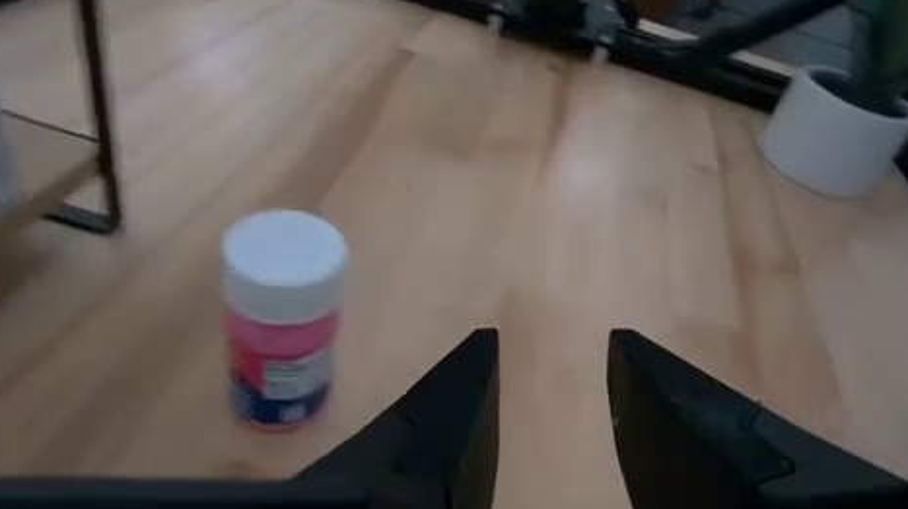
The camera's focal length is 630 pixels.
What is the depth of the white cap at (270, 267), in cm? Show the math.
Real size ≈ 3.5 cm
Edges: (224, 267), (345, 267)
Apparent size = 345 - 224 = 121 px
Depth = focal length × real size / apparent size = 630 × 3.5 / 121 = 18.2 cm
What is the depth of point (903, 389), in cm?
35.4
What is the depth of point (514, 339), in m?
0.306
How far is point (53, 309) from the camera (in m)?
0.251
